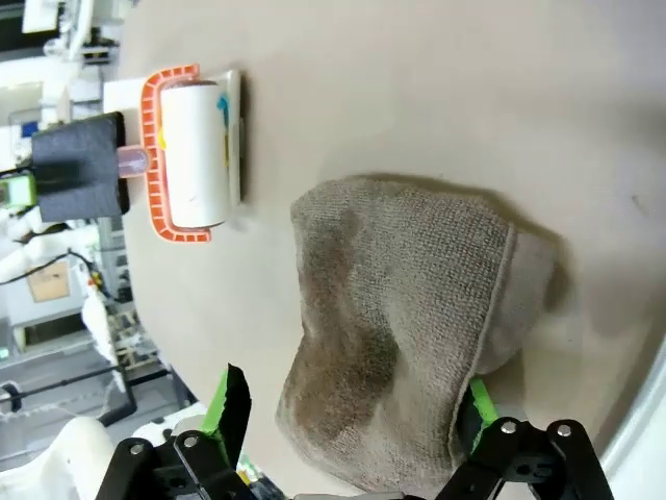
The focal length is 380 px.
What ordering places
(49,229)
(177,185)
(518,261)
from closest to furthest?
(518,261) < (177,185) < (49,229)

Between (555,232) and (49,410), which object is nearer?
(555,232)

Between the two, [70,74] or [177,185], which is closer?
[177,185]

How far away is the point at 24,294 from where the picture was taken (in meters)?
3.729

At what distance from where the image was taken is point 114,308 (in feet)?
6.274

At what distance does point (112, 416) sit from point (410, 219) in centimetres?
278.5

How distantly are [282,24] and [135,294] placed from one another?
0.648 m

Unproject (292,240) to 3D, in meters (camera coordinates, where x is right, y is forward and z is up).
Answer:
(-0.029, 0.270, 0.013)

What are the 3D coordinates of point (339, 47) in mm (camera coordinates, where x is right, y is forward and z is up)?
(4, 198, 122)

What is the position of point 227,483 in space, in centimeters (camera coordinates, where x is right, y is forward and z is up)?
(-2.8, 8.5, -5.9)

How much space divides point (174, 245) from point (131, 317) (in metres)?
1.907

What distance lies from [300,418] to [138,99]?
25.8cm

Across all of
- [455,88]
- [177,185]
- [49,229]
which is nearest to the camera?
[455,88]

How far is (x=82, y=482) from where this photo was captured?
49.1 centimetres

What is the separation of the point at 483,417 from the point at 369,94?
0.165 metres

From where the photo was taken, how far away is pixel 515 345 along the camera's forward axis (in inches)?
5.52

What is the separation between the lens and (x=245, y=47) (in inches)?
10.46

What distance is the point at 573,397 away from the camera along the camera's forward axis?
0.467ft

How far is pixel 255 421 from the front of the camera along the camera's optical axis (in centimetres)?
39.8

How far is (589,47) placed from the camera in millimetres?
107

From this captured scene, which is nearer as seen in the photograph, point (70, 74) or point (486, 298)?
point (486, 298)

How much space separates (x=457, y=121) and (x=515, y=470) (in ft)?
0.467

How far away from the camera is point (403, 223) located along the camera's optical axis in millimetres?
159
